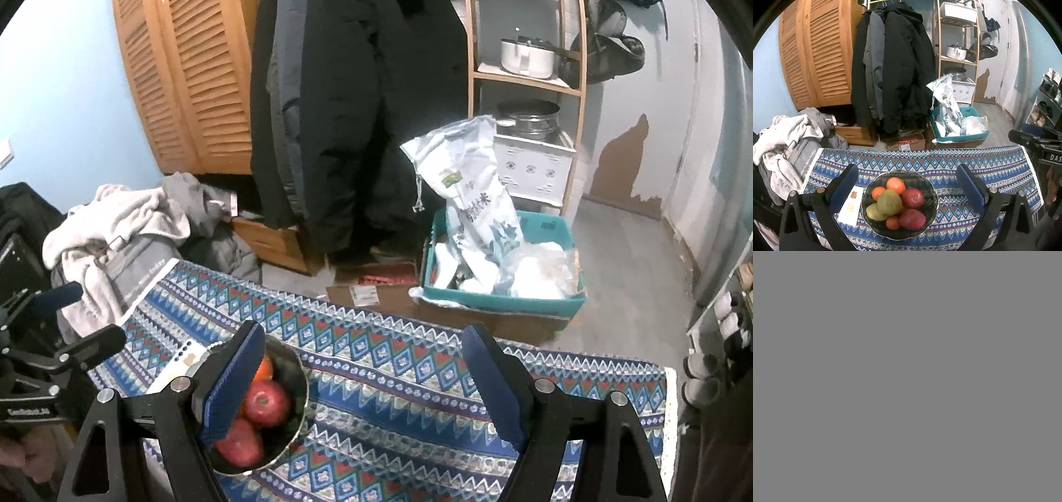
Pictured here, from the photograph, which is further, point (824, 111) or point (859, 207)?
point (824, 111)

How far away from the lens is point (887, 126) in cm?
64.6

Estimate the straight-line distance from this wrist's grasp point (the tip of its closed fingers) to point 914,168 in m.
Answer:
0.339

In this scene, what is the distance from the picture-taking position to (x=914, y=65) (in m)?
0.527

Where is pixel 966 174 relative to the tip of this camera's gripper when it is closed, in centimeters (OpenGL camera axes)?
(5.0, -0.2, 4.5)

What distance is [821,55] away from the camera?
473 millimetres

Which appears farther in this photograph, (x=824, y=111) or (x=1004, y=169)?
(x=824, y=111)

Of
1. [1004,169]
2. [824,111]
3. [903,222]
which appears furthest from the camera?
[824,111]

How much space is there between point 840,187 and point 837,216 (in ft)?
1.285

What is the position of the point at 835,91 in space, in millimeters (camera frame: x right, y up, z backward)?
(-473, 258, -653)

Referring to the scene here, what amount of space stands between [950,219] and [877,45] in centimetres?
74.7

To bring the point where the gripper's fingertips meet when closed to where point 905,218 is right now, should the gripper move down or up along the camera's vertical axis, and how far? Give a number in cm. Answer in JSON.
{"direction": "down", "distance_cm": 20.4}

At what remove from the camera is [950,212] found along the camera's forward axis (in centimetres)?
29.6

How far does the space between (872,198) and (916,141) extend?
54.1 centimetres

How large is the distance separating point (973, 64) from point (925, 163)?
2.410 ft

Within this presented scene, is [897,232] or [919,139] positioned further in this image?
[919,139]

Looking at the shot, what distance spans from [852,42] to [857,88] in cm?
27.2

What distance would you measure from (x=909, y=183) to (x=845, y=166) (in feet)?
0.921

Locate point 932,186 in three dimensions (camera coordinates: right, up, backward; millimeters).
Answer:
(80, -173, -334)

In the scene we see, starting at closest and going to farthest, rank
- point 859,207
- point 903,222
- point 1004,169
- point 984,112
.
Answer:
1. point 903,222
2. point 859,207
3. point 1004,169
4. point 984,112

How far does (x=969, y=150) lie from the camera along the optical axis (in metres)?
0.473

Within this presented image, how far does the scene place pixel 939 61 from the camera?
65.2 cm

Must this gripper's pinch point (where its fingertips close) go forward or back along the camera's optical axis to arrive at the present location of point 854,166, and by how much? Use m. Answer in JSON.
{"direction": "back", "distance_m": 0.032}

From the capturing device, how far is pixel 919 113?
0.697 meters

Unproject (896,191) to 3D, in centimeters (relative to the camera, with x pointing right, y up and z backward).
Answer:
(-3.2, -19.2, -33.6)

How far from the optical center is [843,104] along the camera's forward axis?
71.3 centimetres

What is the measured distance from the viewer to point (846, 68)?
0.548 meters
